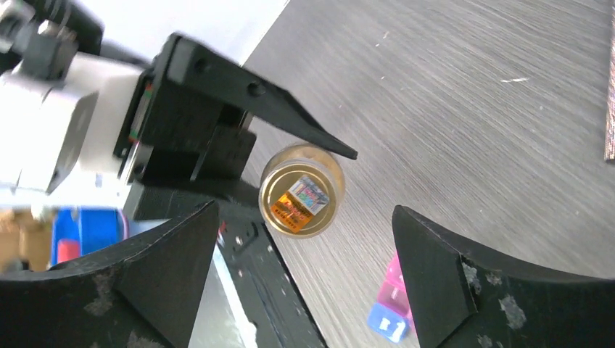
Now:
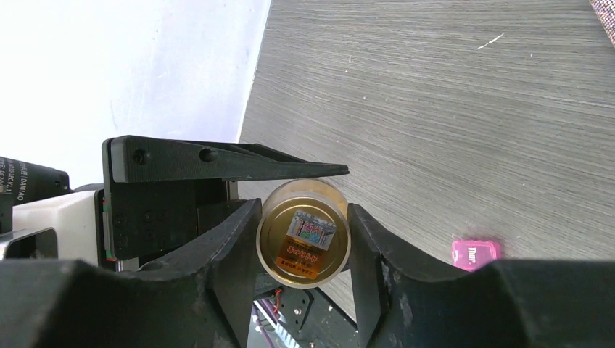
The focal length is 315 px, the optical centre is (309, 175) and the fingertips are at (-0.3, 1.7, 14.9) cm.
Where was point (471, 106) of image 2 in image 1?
[471, 128]
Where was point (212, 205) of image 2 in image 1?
[227, 127]
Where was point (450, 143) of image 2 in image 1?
[439, 152]
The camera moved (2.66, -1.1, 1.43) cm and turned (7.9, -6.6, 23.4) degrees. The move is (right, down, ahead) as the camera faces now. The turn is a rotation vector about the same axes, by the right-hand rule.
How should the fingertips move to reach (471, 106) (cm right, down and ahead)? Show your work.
Match in image 1: (471, 128)
Lens distortion: small
With the camera's turn undone = (471, 128) rotated by (-7.9, 6.6, -23.4) degrees = (489, 99)
Disparity in x = 489 - 471 = 18 px
Pixels from centre = 489 - 309 = 180 px
Depth = (focal length * move right - pixels from centre * move ahead) / disparity = (315 * 2.66 - 180 * 1.43) / 18 = (837.9 - 257.4) / 18 = 580.5 / 18 = 32.2 cm
Right of the camera ≈ 16.7 cm
Down from the camera ≈ -7.1 cm
From the fingertips = (right, down, depth) - fingertips = (16.7, -7.1, 32.2) - (-0.3, 1.7, 14.9) = (17.0, -8.8, 17.3) cm
Is that point where the fingertips would close? no
